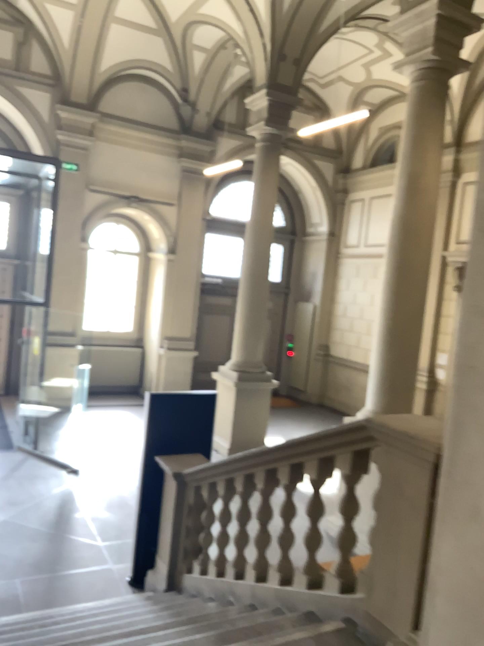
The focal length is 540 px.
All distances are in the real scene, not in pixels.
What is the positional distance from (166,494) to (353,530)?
2403mm

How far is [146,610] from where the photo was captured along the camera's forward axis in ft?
11.7

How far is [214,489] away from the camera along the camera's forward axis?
4.16 metres

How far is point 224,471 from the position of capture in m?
3.96

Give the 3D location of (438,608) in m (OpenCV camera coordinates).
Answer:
(0.67, 0.99, 1.84)

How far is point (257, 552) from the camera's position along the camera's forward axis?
3631mm

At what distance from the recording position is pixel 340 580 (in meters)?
2.85

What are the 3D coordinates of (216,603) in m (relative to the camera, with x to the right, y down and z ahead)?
(-0.15, 1.82, 3.45)

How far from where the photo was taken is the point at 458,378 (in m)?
1.79

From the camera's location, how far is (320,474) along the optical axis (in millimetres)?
3141

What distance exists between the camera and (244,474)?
12.2ft

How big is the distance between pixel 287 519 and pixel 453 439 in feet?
6.03

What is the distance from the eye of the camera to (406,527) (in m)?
2.33

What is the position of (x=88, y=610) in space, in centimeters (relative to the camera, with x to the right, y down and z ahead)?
(-104, 200, 370)
